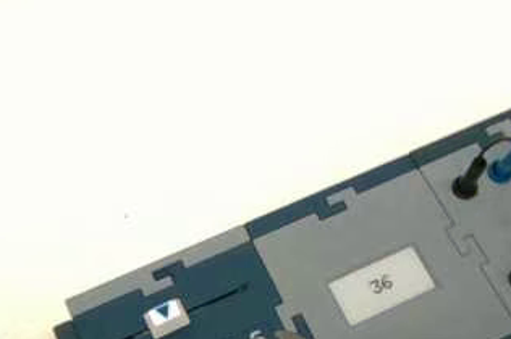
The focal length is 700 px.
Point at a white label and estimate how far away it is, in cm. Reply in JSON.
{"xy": [380, 284], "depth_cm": 35.5}
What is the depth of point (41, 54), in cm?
51.7
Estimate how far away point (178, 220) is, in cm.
46.5
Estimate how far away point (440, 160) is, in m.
0.380
